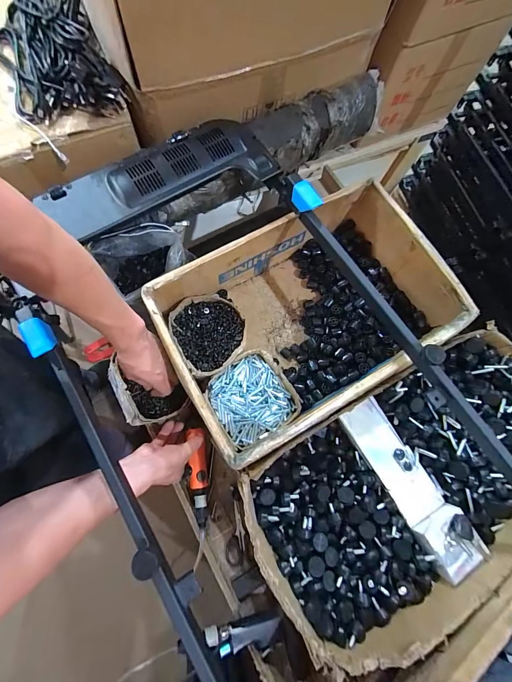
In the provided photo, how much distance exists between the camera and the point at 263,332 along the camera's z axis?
0.69m

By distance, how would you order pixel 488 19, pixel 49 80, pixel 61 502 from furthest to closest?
pixel 488 19
pixel 49 80
pixel 61 502

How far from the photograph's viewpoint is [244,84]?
54.6cm

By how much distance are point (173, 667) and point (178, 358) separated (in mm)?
1365

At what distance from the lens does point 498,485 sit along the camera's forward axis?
564 millimetres

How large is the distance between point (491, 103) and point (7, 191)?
1484 millimetres

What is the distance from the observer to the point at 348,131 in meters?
0.67

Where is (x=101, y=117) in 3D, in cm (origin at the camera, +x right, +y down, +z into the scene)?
(-27.2, -39.5, 49.7)

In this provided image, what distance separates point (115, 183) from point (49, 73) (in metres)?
0.21

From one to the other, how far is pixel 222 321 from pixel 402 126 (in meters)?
0.78

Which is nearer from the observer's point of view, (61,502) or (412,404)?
(61,502)

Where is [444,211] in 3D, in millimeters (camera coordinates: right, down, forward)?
(869, -605, 1380)

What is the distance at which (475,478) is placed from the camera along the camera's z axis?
0.58 m

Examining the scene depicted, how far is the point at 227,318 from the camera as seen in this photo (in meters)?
0.63

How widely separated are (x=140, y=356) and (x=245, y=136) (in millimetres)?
445

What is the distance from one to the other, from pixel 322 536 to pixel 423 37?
0.99 m

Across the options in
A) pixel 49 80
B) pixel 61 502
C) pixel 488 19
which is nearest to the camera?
pixel 61 502

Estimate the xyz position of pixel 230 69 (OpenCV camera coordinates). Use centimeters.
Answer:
(-4.7, -48.9, 51.0)

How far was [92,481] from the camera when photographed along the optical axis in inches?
17.40

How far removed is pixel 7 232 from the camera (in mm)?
279

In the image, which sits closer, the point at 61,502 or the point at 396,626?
the point at 61,502

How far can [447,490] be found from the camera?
0.57 meters

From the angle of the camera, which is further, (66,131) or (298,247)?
(298,247)
